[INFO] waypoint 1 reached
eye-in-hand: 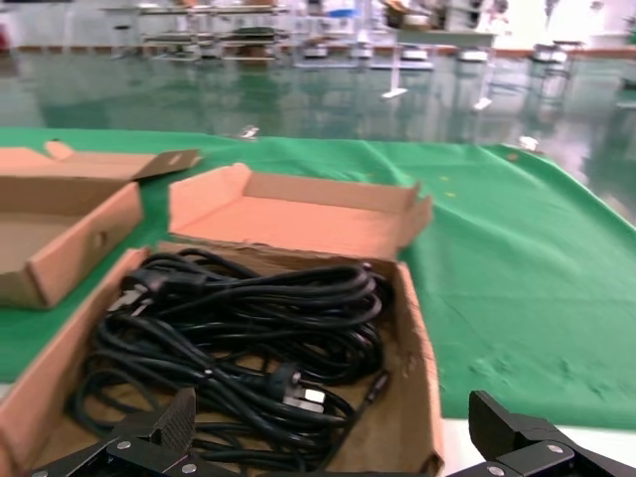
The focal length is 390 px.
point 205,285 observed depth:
300 mm
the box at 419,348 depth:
251 mm
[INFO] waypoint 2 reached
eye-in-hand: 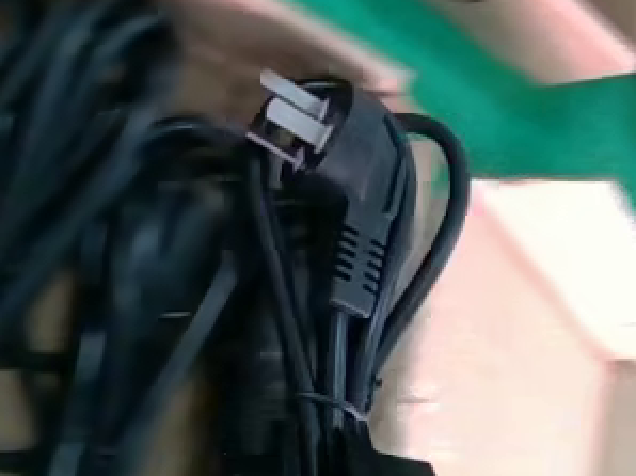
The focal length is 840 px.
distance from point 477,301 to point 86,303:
148 mm
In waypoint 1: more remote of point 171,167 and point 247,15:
point 247,15
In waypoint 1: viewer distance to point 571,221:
464 mm
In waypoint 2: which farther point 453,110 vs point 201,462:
point 453,110
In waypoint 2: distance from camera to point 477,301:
308 mm
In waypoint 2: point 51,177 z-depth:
201 mm
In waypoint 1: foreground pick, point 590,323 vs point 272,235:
point 590,323
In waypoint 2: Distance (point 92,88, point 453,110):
186 mm
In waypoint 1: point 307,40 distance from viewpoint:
4367 mm
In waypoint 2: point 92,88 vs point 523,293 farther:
point 523,293
